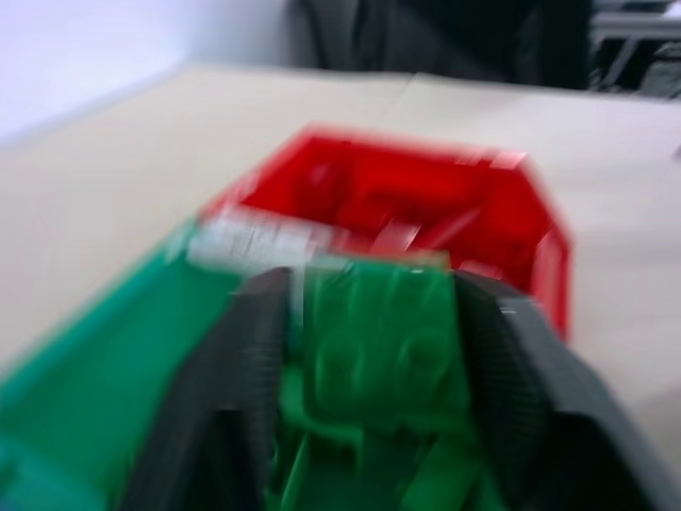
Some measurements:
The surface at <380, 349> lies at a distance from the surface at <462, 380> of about 1.7 centimeters.
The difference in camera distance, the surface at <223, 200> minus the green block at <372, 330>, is 15.4 centimeters.
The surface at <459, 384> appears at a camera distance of 8.0 centimeters.
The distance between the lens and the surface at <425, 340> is 8.3 centimeters.
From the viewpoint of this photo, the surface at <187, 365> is 6.7 centimeters away.
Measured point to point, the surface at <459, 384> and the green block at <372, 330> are 1.9 centimeters apart.
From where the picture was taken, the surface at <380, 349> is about 8.3 centimeters away.
